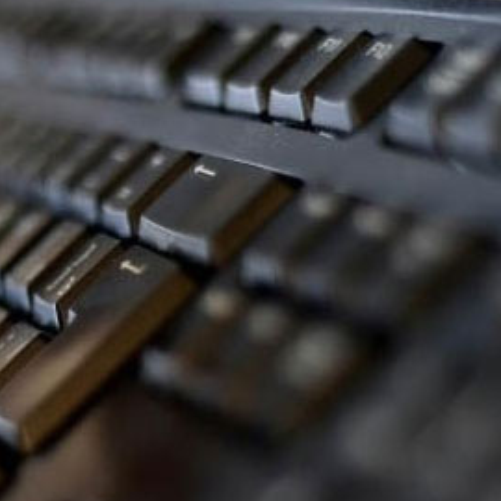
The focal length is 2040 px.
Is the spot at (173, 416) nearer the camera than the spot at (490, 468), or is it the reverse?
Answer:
The spot at (490, 468).
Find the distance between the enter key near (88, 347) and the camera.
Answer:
About 311 millimeters.
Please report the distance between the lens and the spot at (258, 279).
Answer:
About 296 millimeters.
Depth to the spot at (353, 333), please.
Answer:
About 275 millimeters.
